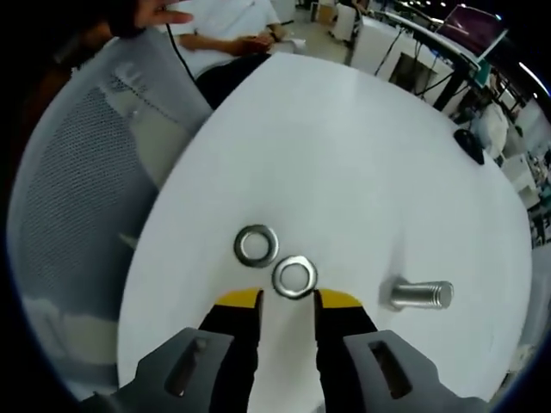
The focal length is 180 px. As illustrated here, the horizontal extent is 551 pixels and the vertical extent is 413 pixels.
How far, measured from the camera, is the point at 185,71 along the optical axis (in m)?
0.15

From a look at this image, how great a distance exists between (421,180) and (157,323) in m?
0.32

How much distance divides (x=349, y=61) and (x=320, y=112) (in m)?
2.26

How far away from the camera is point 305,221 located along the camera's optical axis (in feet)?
0.49

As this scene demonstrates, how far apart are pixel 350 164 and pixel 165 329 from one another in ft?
0.77

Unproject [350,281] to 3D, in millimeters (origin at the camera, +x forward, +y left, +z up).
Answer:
(133, -55, -58)

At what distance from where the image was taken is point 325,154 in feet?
0.58

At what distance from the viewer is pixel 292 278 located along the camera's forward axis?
13.3 centimetres

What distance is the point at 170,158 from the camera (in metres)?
0.18

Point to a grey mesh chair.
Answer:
[95,164]

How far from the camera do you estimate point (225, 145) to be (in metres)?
0.18

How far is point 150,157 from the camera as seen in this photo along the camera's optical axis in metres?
0.16

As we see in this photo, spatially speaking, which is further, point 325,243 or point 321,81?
point 321,81

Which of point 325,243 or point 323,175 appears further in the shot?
point 323,175

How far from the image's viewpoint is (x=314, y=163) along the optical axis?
0.563 ft

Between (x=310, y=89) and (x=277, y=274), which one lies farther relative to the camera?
(x=310, y=89)

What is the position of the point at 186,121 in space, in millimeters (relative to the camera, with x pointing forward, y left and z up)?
(182, 118, 108)

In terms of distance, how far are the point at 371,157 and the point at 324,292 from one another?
0.507 ft
